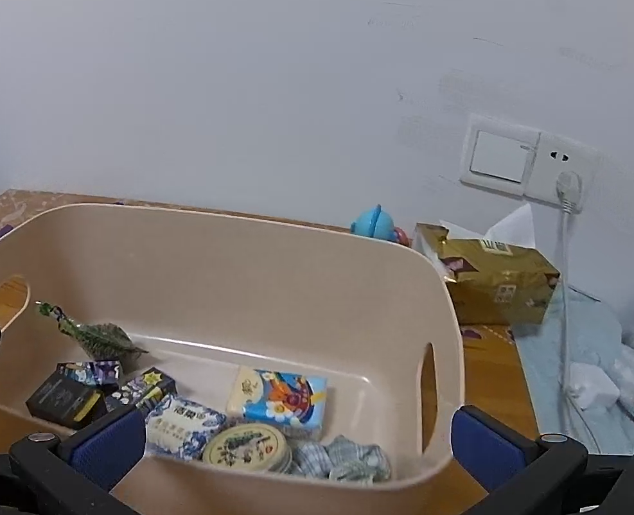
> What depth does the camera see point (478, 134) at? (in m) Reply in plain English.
Point (478, 134) is at a depth of 0.546 metres.
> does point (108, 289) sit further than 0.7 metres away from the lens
No.
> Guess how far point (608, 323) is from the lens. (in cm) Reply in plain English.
Measured from the camera, point (608, 323) is 54.2 centimetres away.
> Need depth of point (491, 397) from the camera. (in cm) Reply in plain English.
Point (491, 397) has a depth from the camera of 37.1 centimetres.
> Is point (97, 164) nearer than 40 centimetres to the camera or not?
No.
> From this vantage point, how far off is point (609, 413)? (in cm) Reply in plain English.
The distance between the lens and point (609, 413) is 44.2 centimetres.
